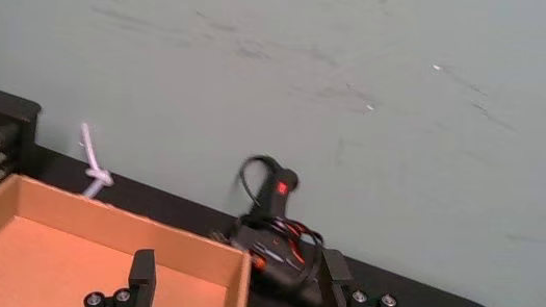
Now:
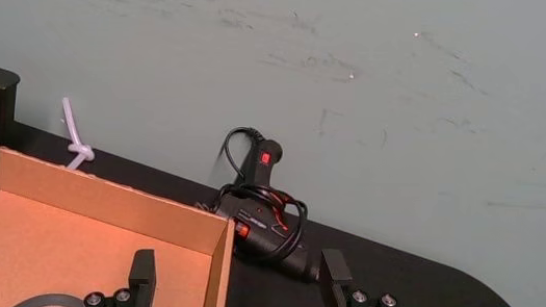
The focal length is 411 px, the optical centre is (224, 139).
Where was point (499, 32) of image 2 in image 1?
[522, 66]
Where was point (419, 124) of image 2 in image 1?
[438, 156]
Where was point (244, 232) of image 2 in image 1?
[261, 265]
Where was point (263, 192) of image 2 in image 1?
[279, 223]
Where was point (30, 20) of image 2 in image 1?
[53, 48]
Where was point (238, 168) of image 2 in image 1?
[254, 196]
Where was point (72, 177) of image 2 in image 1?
[90, 206]
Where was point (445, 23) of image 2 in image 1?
[466, 56]
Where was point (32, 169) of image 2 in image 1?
[52, 198]
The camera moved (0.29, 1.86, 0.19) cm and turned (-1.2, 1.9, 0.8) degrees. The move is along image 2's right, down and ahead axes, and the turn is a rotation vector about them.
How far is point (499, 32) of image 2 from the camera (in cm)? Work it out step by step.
Same point in image 1: (522, 66)
Lens distortion: small
Without the rotation = (522, 66) rotated by (1.2, -1.9, -0.8) degrees = (502, 55)
Parallax in y = 55 - 32 = 23 px
Pixels from centre = 55 - 139 = -84 px
Depth = (focal length · move down - pixels from centre · move ahead) / parallax = (411 · 1.86 - (-84) · 0.19) / 23 = (764.46 - (-15.96)) / 23 = 780.42 / 23 = 33.9 cm
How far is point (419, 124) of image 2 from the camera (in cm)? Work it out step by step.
Same point in image 1: (438, 156)
Lens distortion: small
Without the rotation = (438, 156) rotated by (1.2, -1.9, -0.8) degrees = (421, 144)
Parallax in y = 144 - 124 = 20 px
Pixels from centre = 144 - 139 = 5 px
Depth = (focal length · move down - pixels from centre · move ahead) / parallax = (411 · 1.86 - 5 · 0.19) / 20 = (764.46 - 0.95) / 20 = 763.51 / 20 = 38.2 cm
